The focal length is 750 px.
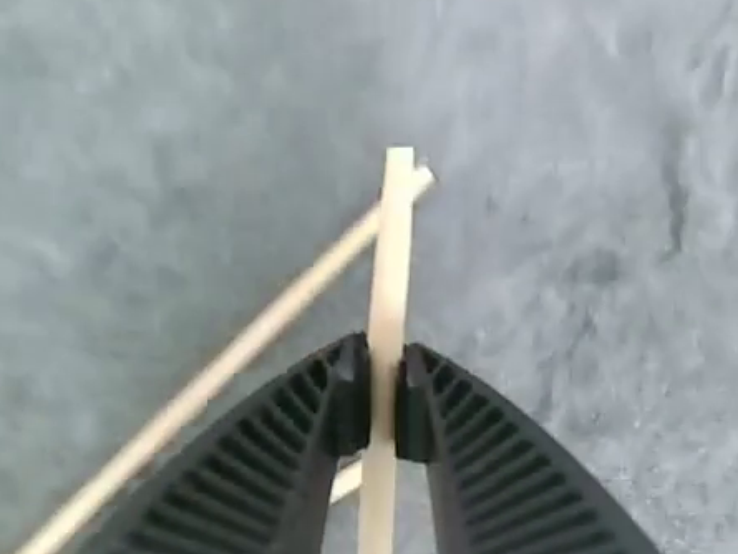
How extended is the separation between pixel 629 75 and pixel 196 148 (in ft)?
0.464

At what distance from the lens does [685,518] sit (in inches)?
8.13

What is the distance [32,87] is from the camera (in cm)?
24.1

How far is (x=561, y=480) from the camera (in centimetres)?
9.6

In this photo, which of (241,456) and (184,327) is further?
(184,327)

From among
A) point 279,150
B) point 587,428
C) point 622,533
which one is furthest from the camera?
point 279,150

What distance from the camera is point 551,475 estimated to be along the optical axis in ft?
0.318

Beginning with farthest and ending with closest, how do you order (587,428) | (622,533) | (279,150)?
(279,150)
(587,428)
(622,533)

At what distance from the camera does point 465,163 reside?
232mm

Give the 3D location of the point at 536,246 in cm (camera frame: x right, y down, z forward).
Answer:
(5.1, -0.9, 22.5)

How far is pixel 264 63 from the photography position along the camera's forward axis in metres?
0.242

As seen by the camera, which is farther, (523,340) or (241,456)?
(523,340)

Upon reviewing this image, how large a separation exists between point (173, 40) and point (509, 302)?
136 millimetres

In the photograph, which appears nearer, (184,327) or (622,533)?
(622,533)

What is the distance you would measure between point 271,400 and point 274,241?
11.9cm

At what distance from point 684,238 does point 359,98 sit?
11.1cm

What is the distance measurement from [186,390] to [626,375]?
0.126 meters

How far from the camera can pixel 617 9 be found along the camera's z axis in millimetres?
245

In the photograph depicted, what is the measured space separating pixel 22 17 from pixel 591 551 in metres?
0.241

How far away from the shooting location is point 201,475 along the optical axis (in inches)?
3.81

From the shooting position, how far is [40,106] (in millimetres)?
240

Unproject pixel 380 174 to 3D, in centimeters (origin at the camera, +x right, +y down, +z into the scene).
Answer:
(0.4, -3.2, 23.2)

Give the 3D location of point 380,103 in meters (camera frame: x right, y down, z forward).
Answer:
(0.004, -0.056, 0.238)
